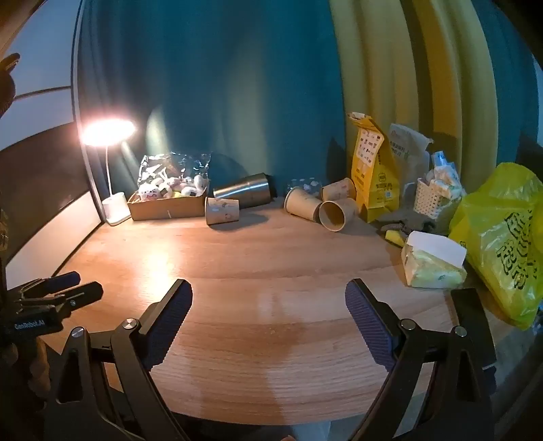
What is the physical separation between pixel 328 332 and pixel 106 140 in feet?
2.441

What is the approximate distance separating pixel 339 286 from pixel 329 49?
61.7 centimetres

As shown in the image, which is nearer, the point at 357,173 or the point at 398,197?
the point at 398,197

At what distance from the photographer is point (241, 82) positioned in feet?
1.597

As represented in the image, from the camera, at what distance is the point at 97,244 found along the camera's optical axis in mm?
460

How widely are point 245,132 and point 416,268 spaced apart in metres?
0.548

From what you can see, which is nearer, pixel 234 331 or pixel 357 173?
pixel 234 331

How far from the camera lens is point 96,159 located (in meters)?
0.501

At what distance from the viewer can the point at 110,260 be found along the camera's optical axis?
40.4cm

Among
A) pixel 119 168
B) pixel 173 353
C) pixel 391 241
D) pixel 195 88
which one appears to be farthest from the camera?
pixel 119 168

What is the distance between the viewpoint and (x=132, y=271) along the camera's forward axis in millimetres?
378

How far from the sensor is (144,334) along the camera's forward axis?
63mm

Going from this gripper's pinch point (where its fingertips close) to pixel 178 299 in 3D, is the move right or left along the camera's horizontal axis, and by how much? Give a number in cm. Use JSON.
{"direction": "left", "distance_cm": 4.5}

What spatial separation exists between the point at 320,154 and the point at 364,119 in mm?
233

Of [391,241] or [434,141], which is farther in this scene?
[434,141]

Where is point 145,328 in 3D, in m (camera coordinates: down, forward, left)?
(0.043, 0.066, 0.050)

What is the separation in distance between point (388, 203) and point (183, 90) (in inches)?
24.99

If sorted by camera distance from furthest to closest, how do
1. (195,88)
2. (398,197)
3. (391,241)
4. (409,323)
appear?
(195,88)
(398,197)
(391,241)
(409,323)

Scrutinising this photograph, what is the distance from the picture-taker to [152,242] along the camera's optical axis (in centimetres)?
47.0

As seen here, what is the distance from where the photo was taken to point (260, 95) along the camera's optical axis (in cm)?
50.8

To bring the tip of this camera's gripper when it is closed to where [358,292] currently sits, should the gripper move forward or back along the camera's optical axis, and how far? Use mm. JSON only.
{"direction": "back", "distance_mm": 38}

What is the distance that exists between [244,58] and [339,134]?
1.206 feet

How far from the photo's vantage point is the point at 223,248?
1.451 ft

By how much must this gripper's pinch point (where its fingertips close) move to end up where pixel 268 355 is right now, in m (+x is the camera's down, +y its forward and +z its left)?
(0.139, 0.105, 0.001)

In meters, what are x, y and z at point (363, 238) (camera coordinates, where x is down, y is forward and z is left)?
(0.038, 0.432, -0.212)

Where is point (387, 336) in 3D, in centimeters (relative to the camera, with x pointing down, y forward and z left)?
(4.3, 6.0, -4.5)

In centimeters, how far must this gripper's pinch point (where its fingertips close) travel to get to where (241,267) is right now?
26.9
